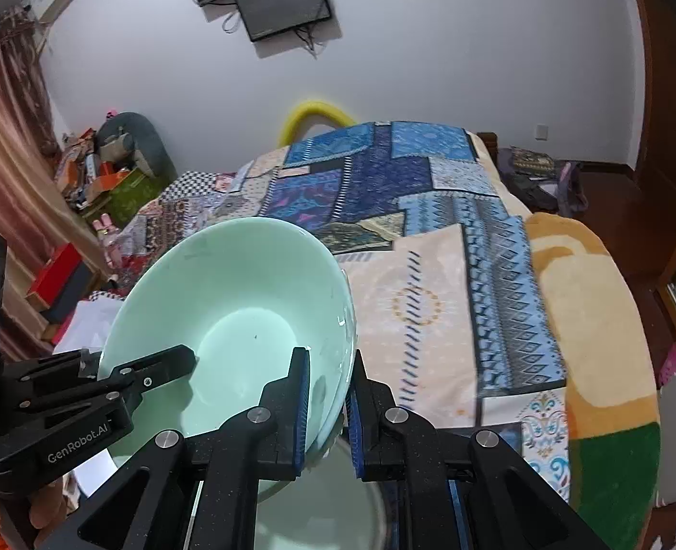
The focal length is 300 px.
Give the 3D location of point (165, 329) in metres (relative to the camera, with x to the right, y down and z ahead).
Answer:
(-0.103, 0.032, 0.155)

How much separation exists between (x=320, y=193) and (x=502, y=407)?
574mm

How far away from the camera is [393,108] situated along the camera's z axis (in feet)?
4.229

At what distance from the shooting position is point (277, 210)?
66.0cm

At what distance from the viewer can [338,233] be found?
19.28 inches

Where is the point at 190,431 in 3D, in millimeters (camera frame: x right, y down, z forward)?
(-80, 85, 130)

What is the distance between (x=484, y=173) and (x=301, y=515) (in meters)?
0.631

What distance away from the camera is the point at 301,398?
0.086 meters

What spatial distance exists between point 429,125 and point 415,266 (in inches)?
20.85

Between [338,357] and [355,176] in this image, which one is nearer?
[338,357]

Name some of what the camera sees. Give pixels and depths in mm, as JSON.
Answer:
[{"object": "mint-green bowl", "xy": [235, 319], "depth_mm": 165}, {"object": "pale green plate", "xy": [331, 535], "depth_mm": 160}, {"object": "patchwork bedspread", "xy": [426, 257], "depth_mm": 343}]

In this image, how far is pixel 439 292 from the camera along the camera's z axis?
31.8 cm

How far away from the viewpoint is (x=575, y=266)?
0.828ft

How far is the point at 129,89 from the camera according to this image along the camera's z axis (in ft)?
3.751

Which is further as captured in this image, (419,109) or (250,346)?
(419,109)

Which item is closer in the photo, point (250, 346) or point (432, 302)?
point (250, 346)

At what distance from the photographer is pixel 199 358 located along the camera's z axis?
15.8cm

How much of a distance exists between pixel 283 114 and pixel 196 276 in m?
1.450
